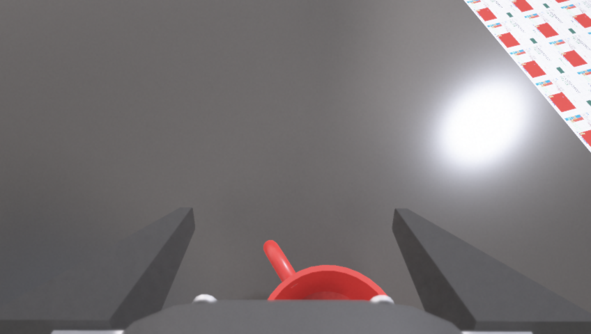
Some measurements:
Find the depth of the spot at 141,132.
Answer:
361 mm
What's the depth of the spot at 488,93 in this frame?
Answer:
350 mm
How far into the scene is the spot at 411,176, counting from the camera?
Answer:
311 mm
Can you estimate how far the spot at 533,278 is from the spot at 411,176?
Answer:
125 mm
